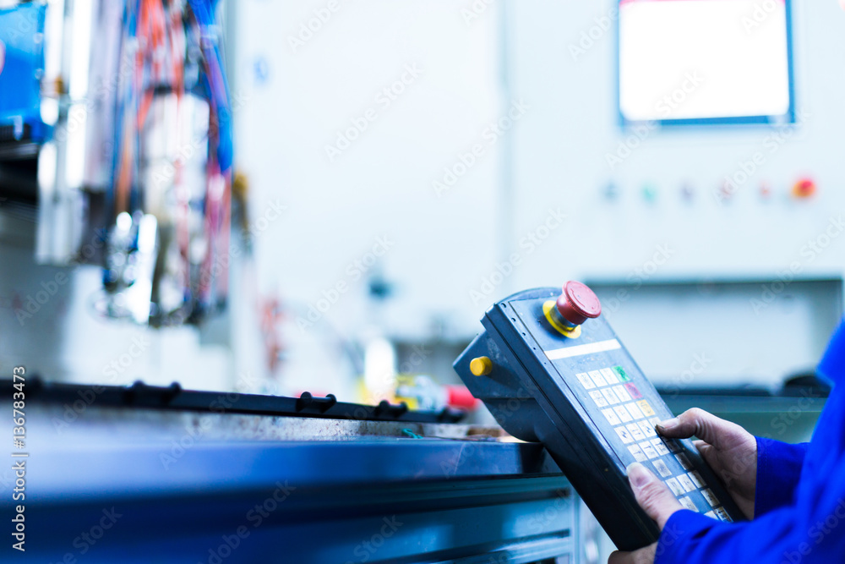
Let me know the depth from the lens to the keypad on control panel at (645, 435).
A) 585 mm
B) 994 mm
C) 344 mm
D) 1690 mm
B

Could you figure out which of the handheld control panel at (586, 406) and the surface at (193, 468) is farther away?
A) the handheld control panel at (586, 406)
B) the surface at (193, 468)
A

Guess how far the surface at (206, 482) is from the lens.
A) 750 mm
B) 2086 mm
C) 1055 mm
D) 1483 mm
A

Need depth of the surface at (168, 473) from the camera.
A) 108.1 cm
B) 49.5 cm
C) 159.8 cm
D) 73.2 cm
D

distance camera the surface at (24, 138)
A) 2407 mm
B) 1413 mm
B

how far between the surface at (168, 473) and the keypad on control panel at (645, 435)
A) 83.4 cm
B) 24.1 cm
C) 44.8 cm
C

